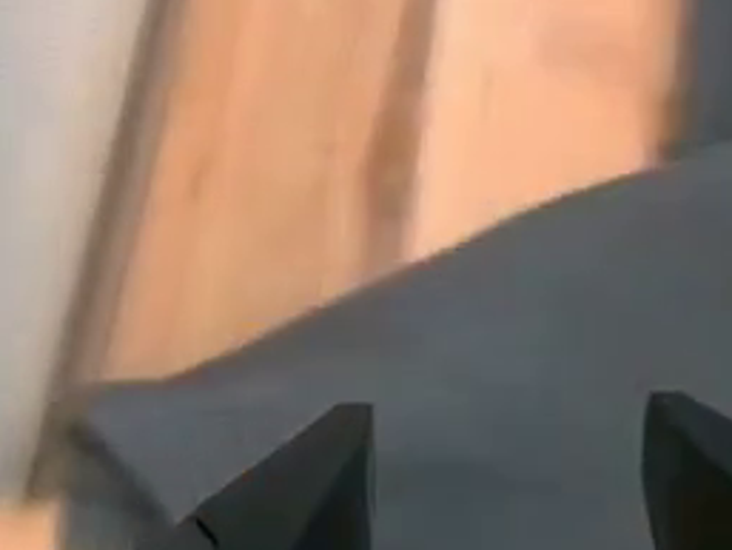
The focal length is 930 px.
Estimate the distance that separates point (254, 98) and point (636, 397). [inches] Roughly 4.1 inches.
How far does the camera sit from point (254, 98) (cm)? Roughly 20.5 centimetres.
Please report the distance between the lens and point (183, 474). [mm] Roughly 166 millimetres.
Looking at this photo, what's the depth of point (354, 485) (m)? Roughly 0.088 metres.
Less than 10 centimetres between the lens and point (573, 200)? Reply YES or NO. NO.
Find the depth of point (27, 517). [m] Roughly 0.180 metres.
